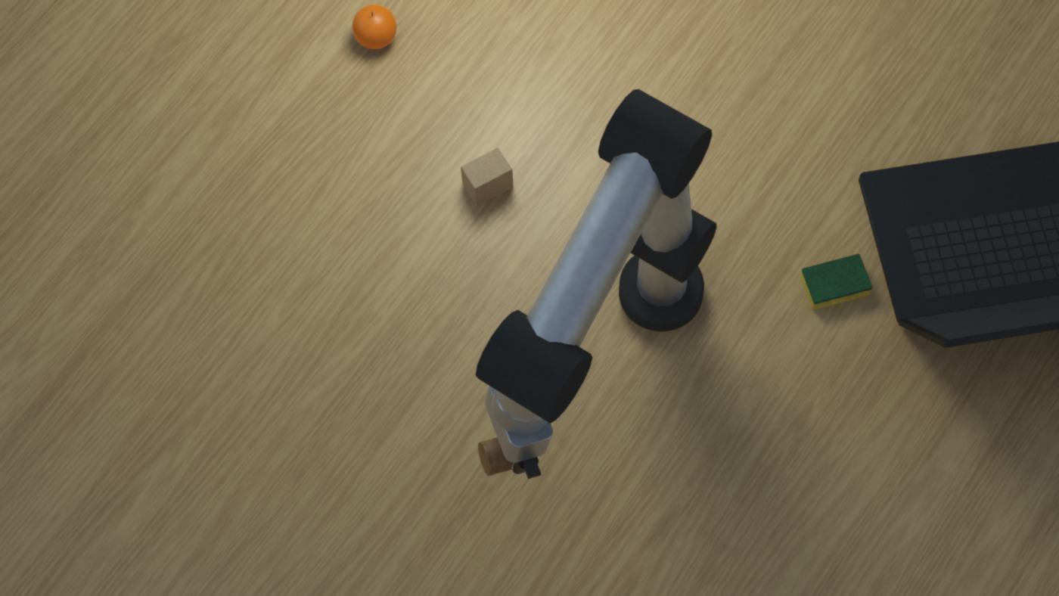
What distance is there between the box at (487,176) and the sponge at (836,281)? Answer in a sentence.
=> The distance is about 0.51 m.
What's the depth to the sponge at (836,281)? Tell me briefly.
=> Maybe 2.56 m.
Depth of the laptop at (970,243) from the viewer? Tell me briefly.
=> 2.59 m from the camera.
